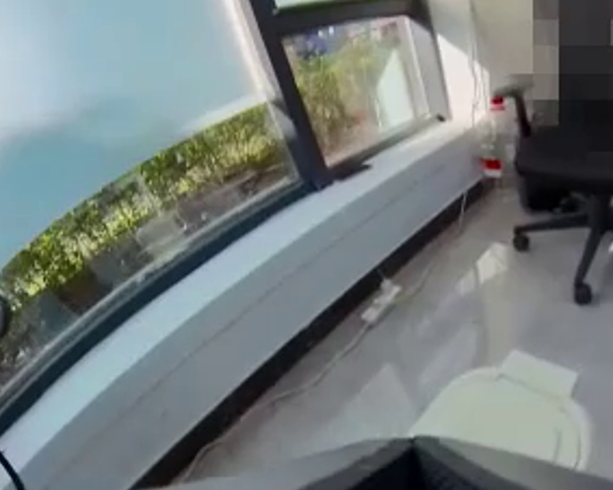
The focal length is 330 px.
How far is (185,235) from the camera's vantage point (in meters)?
1.26

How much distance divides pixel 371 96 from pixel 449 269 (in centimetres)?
96.0

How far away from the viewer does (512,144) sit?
4.278 ft

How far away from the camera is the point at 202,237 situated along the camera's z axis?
1264 mm

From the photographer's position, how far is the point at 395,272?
51.91 inches

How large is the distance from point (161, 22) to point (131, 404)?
46.23 inches

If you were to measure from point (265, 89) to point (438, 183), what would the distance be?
2.682 ft

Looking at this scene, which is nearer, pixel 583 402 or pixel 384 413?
pixel 583 402

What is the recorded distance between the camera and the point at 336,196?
123.6 cm

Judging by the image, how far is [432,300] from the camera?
1.09 metres

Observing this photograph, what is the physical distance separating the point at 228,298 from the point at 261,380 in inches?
12.41

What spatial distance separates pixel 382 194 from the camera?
1213 millimetres

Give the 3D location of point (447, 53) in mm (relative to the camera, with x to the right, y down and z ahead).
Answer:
(659, -1019, 1473)

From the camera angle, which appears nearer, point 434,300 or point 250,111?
point 434,300

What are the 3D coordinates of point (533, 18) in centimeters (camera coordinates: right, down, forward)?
(86.2, -99.9, 101.4)

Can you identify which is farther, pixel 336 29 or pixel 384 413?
pixel 336 29

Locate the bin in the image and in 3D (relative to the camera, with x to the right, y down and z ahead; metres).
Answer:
(503, 415), at (0.231, 0.212, 0.318)

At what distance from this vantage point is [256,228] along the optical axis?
1.27 metres
